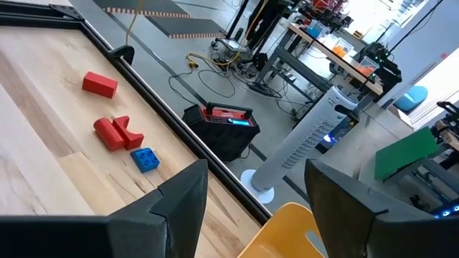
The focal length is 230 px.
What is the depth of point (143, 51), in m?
2.421
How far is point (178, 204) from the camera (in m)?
0.067
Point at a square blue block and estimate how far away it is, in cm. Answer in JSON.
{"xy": [144, 157], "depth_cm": 42.4}
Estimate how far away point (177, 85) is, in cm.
228.1
